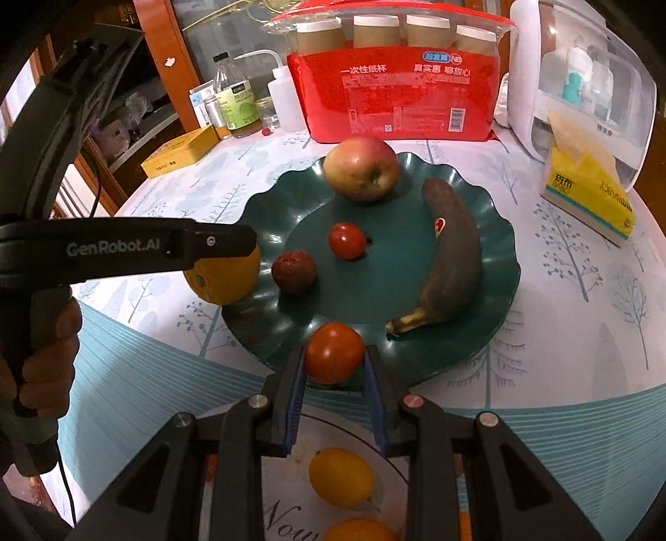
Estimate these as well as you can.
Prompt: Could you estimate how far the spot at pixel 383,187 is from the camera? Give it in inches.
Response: Depth: 8.4 in.

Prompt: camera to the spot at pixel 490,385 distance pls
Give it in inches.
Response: 5.2 in or so.

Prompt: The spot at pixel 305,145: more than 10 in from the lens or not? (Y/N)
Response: Y.

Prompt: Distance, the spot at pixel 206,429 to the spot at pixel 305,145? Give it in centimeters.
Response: Just about 39.0 cm.

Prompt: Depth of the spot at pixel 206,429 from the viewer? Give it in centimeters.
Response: Looks like 6.4 cm.

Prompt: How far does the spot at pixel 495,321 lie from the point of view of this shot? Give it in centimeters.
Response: The depth is 12.9 cm.

